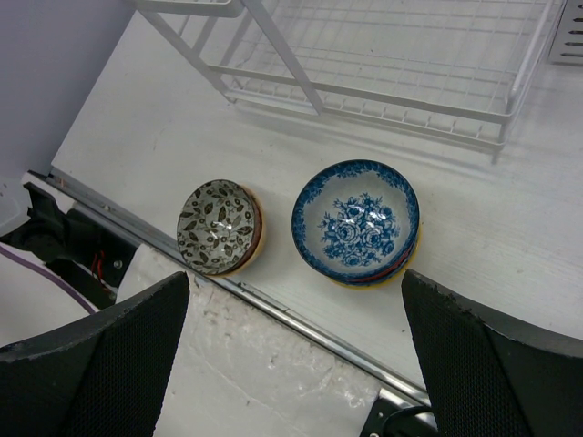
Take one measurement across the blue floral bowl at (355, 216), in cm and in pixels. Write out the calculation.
Physical span ~ 11.5 cm
Opposite edges: (302, 255), (409, 184)
Span in the image = sqrt((409 - 302)**2 + (255 - 184)**2) = 128 px
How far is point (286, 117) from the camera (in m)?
0.514
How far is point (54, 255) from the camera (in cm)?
51.6
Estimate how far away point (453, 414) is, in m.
0.100
